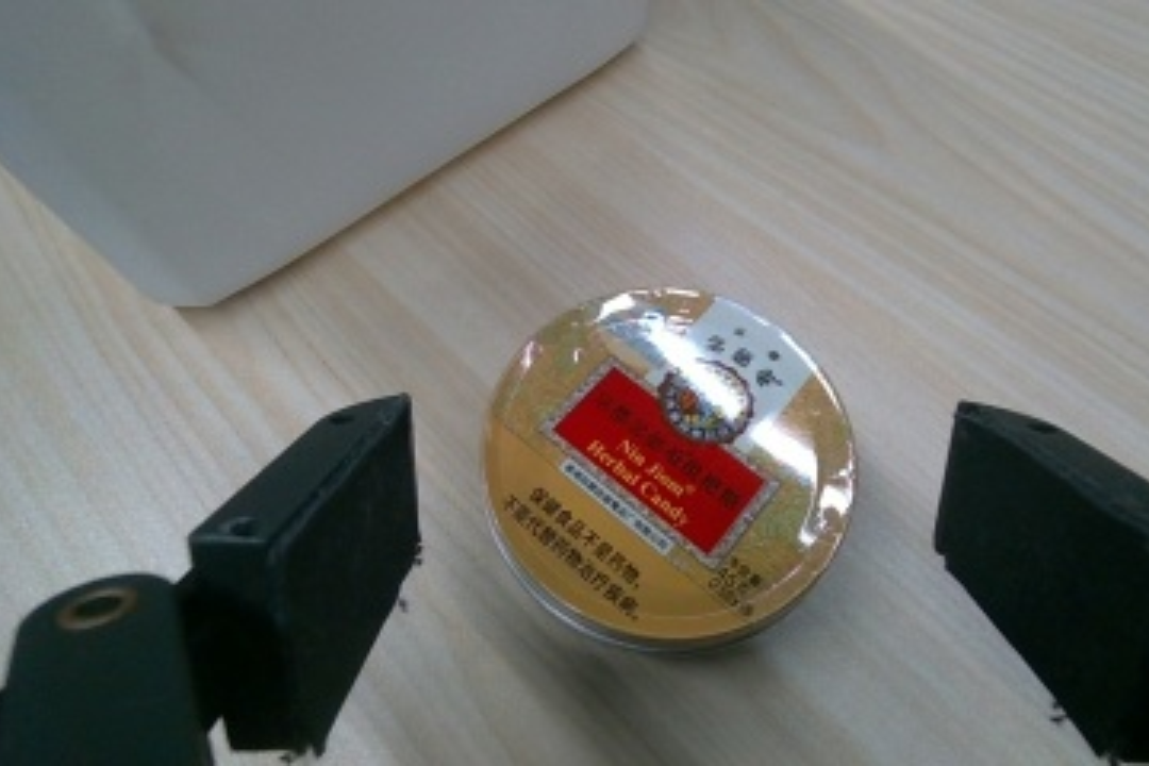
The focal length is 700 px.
(1) How wide should I open the fingers to get around the round gold candy tin?
A: 1.4 centimetres
B: 14.2 centimetres
C: 3.0 centimetres
D: 6.5 centimetres
Solution: D
(2) Quick one: depth of the round gold candy tin?
A: 2.6 centimetres
B: 7.4 centimetres
C: 12.4 centimetres
D: 4.4 centimetres
Solution: C
